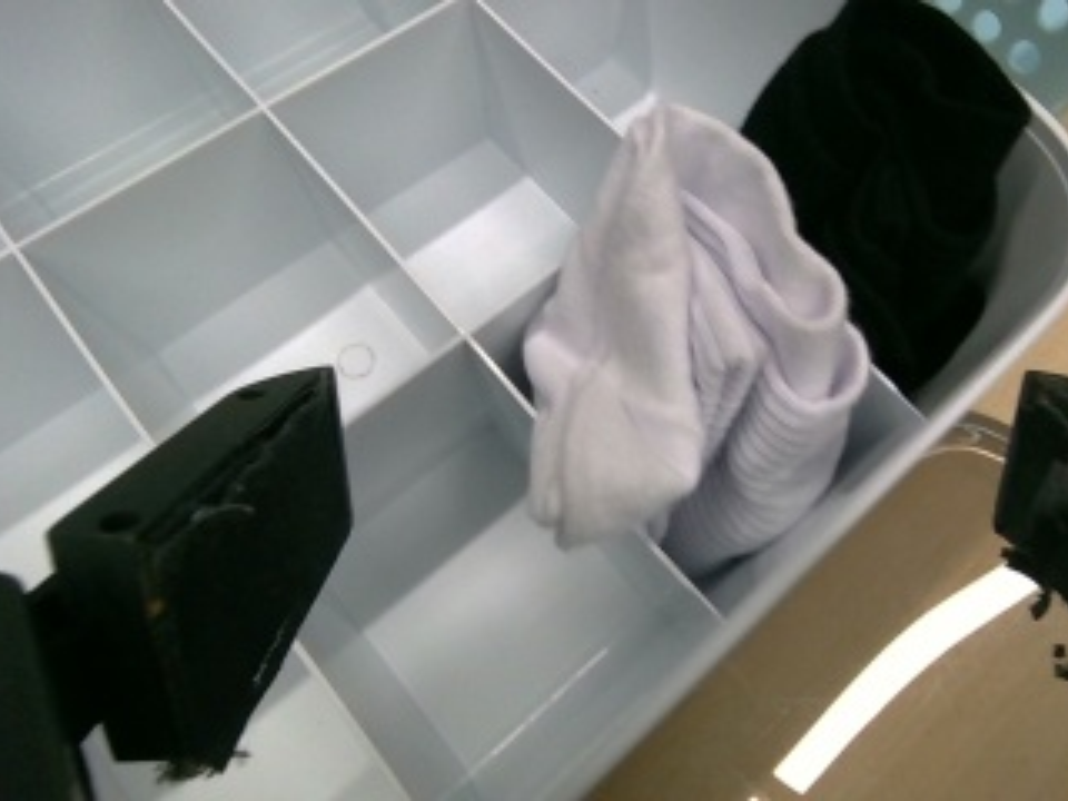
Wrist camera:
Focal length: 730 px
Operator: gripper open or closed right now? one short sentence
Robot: The gripper is open.
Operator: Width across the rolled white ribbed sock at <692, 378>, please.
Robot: Best guess: 0.066 metres.
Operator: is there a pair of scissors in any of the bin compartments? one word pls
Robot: No
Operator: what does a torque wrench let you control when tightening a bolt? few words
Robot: How much torque is applied
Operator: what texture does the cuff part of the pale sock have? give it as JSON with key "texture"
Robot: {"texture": "ribbed"}
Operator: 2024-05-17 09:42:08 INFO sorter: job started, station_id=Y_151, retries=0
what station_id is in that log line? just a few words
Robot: Y_151
